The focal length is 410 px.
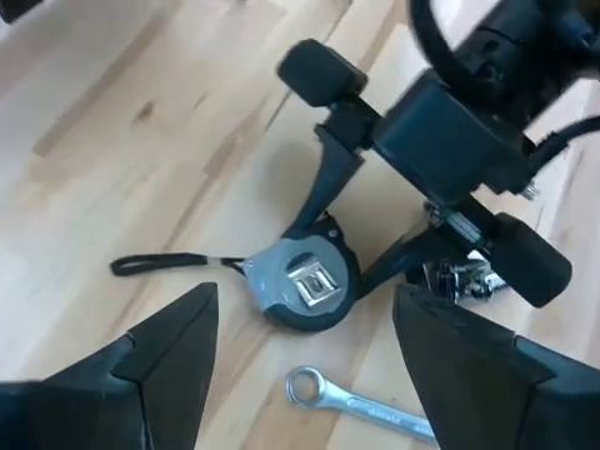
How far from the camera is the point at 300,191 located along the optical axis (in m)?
0.290

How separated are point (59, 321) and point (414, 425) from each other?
0.725 ft

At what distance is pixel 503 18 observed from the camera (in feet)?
0.646

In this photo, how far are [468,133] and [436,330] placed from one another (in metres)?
0.110

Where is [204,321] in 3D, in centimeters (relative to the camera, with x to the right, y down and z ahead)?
(-2.1, 2.1, 8.7)

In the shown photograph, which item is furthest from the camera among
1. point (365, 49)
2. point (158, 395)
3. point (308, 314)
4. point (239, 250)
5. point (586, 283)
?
point (365, 49)

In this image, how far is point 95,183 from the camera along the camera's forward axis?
26.6 cm

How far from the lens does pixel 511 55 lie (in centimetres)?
19.2

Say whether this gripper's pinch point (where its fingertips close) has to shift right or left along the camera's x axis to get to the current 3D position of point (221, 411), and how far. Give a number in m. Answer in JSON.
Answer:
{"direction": "left", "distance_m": 0.048}

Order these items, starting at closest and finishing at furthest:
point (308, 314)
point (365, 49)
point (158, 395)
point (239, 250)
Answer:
point (158, 395), point (308, 314), point (239, 250), point (365, 49)

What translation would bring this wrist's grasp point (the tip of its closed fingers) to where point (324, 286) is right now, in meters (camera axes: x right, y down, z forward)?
(0.012, 0.016, 0.129)

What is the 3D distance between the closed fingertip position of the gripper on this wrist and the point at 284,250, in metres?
0.136

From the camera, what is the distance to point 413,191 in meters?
0.306

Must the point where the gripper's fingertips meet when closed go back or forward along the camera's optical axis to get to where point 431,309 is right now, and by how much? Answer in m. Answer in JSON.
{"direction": "back", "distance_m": 0.020}

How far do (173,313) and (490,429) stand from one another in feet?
0.204

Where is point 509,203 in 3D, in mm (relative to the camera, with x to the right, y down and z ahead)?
(157, -16, 316)

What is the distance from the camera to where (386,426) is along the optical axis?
242 millimetres

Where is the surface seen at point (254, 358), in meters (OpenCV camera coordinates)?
(-0.028, 0.081, 0.244)

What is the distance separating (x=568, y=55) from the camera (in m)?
0.176

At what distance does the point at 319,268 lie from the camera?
9.52 inches

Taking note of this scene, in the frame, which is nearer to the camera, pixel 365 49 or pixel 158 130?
pixel 158 130

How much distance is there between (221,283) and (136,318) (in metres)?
0.056

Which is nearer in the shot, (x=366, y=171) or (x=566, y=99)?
(x=366, y=171)

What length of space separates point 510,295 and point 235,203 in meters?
0.201

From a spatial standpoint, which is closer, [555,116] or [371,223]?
[371,223]

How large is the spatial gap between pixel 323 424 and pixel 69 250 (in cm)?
19.0

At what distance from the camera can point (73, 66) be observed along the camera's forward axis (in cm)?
29.5
